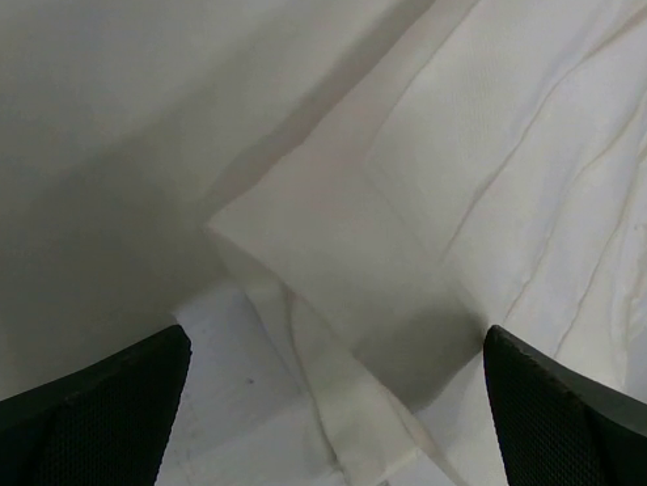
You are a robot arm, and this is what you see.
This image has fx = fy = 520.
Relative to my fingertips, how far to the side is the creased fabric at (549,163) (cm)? right 6.6 cm
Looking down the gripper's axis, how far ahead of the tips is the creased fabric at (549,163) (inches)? 1.8 in
